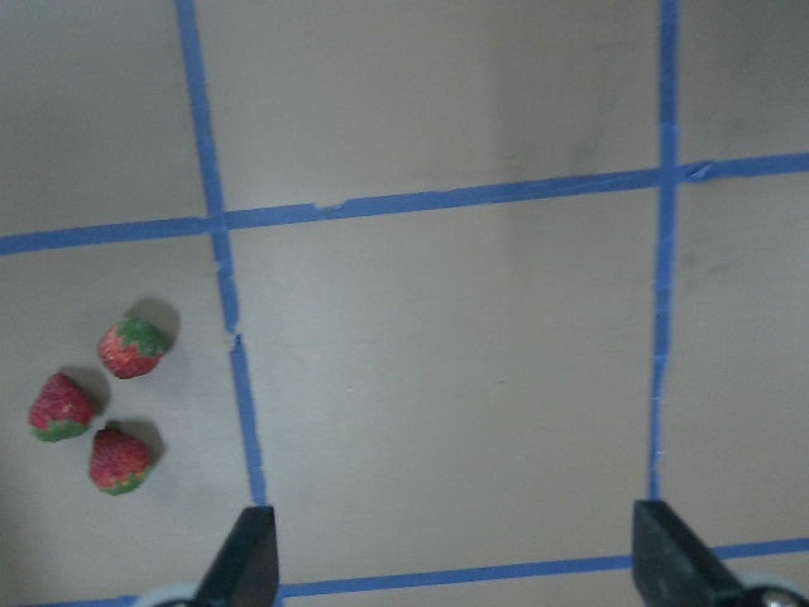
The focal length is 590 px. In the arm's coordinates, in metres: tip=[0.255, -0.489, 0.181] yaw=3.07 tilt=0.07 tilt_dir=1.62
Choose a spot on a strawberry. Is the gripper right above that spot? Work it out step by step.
Strawberry: at (60, 414)
Going straight down, the gripper lands at: (427, 352)
Gap right in the image ≈ -0.202 m
Gap up in the image ≈ -0.023 m
Image right, in the arm's axes = (cos(yaw), sin(yaw)) = (cos(3.07), sin(3.07)) = (-0.997, 0.072)
Image up, in the arm's axes = (-sin(yaw), cos(yaw)) = (-0.072, -0.997)
Move = gap right × image right + gap up × image up = -0.202 × (-0.997, 0.072) + (-0.023) × (-0.072, -0.997) = (0.203, 0.008) m
Target = tip + move = (0.255, -0.489) + (0.203, 0.008) = (0.458, -0.481) m
Length of the move = √(0.203² + 0.008²) = 0.203 m
Lined up (within 0.02 m)? 0.203 ≥ 0.02, so no
